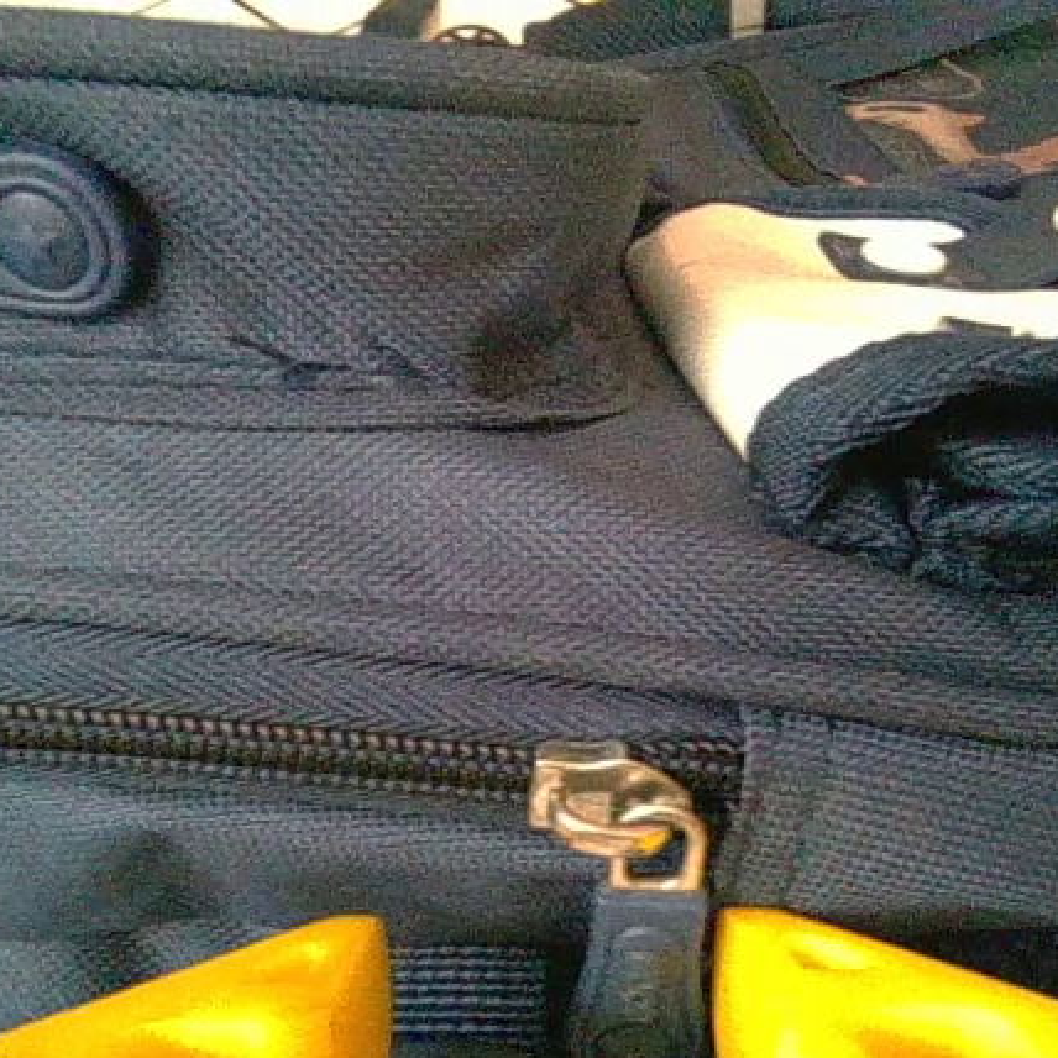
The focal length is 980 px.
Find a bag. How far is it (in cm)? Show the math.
Pixel: (233, 579)
Opposite edges: (526, 55), (526, 1046)
Size in pixels = 1046 - 55 = 991 px
True size ≈ 8.8 cm
Distance from the camera = focal length * true size / size in pixels = 980 * 8.8 / 991 = 8.7 cm
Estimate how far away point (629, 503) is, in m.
0.085
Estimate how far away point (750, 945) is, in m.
0.081
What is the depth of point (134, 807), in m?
0.095
